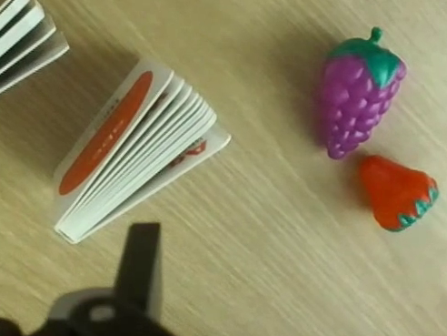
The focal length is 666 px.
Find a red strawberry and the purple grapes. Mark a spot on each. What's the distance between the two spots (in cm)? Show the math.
Red strawberry: pixel (394, 191), depth ~ 42.9 cm
Purple grapes: pixel (357, 98), depth ~ 39.2 cm
Offset across the image ~ 6.4 cm
Depth offset = 42.9 - 39.2 = 3.7 cm
Distance = sqrt(offset across the image**2 + depth offset**2) = sqrt(6.4**2 + 3.7**2) = 7.4 cm
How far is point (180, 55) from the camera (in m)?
0.402
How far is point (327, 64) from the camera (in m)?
0.402
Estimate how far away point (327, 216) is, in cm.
45.3
